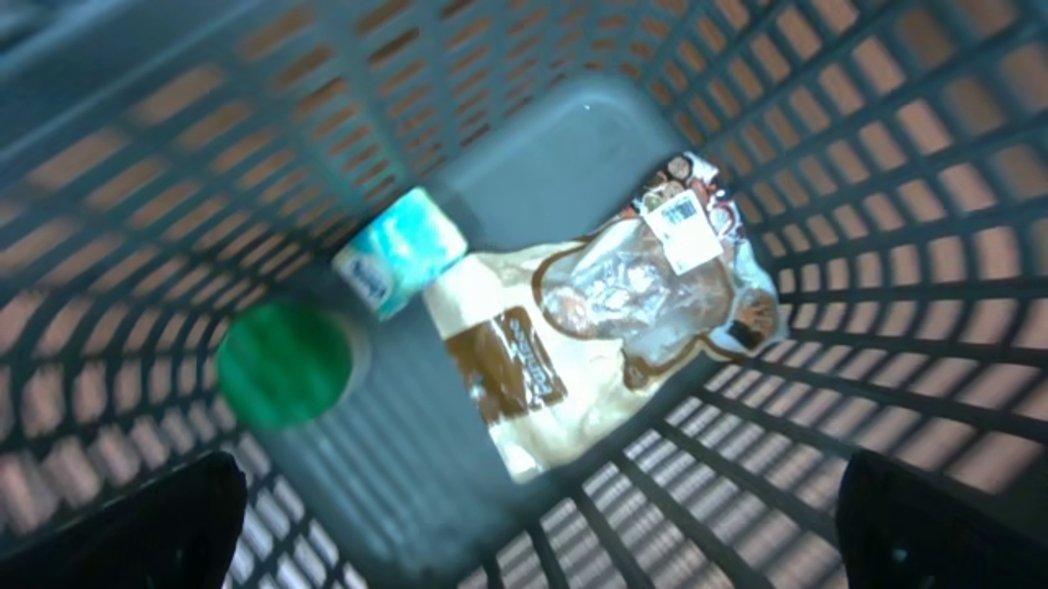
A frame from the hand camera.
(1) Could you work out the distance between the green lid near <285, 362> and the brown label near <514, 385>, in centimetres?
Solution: ~14.5 centimetres
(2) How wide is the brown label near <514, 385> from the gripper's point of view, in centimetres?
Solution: About 5.8 centimetres across.
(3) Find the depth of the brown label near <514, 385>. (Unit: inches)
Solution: Around 14.1 inches.
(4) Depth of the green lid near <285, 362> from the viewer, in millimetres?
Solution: That's 276 millimetres.
